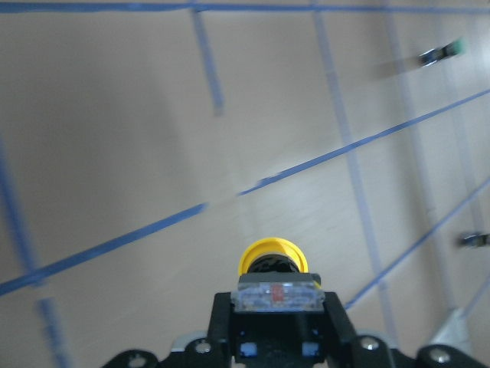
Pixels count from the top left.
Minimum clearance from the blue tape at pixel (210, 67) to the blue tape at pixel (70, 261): 4.6 inches
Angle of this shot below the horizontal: 52 deg
